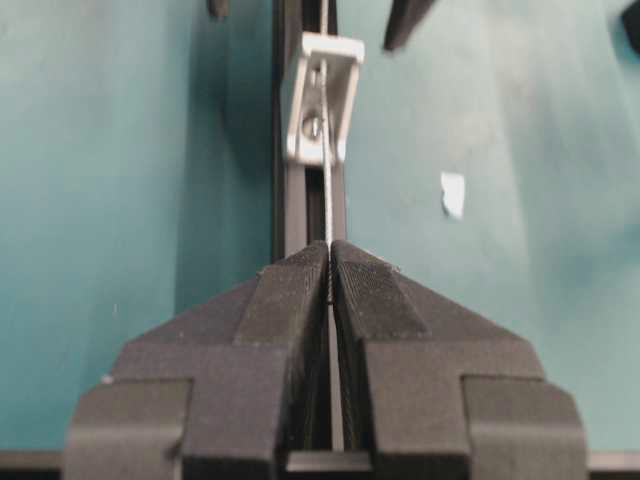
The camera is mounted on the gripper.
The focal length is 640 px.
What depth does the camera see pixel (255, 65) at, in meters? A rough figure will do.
0.25

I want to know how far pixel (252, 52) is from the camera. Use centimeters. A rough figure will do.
25

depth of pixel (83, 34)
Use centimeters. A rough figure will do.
23

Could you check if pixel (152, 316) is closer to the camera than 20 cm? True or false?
True

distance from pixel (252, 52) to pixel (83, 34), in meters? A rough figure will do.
0.06

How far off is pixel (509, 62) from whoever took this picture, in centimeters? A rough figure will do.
29

